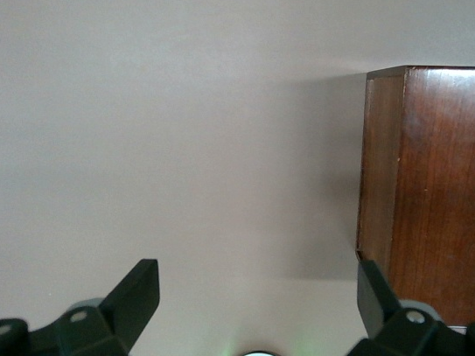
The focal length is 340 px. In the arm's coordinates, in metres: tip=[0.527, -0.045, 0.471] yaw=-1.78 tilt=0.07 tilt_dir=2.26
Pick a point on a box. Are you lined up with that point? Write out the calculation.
Box: at (469, 198)
Where the gripper would land: (284, 147)
Error right in the image: about 0.238 m
Error up in the image: about -0.042 m
Image right, in the arm's axes = (cos(yaw), sin(yaw)) = (cos(-1.78), sin(-1.78)) = (-0.208, -0.978)
Image up, in the arm's axes = (-sin(yaw), cos(yaw)) = (0.978, -0.208)
Move = error right * image right + error up * image up = 0.238 * (-0.208, -0.978) + (-0.042) * (0.978, -0.208) = (-0.091, -0.224) m
New position = tip + move = (0.527, -0.045) + (-0.091, -0.224) = (0.436, -0.269) m
Distance to move = sqrt((-0.091)^2 + (-0.224)^2) = 0.242 m
Lined up (within 0.02 m)? 0.242 >= 0.02, so no
